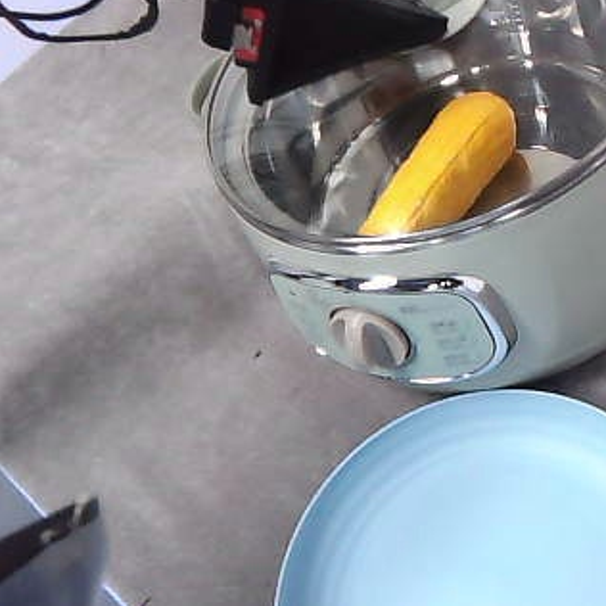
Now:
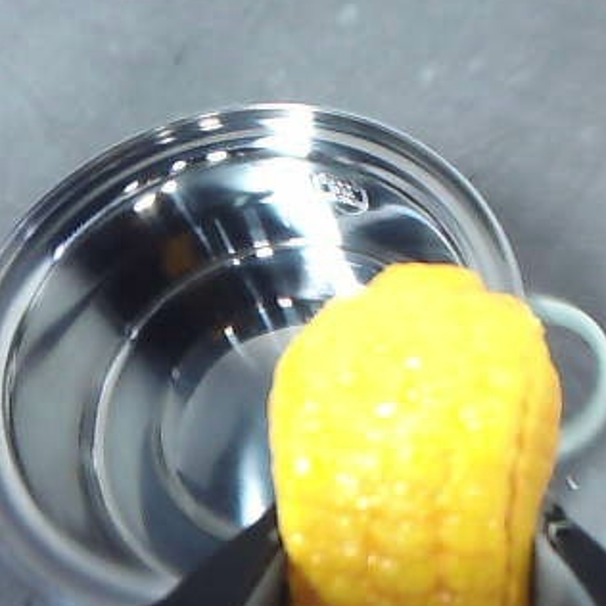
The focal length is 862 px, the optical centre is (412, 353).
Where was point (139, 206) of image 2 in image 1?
hidden
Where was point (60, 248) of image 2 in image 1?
hidden
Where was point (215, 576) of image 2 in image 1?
on the gripper
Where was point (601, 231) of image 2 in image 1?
out of view
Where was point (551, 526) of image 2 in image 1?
on the gripper
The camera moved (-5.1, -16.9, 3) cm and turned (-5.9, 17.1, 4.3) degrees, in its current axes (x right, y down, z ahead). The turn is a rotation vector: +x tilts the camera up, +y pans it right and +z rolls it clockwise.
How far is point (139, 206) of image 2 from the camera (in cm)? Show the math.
In image 1: hidden, so can't triangulate
Depth by eye: about 40.7 cm
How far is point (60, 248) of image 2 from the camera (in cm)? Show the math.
In image 1: hidden, so can't triangulate
Depth by eye: about 38.7 cm
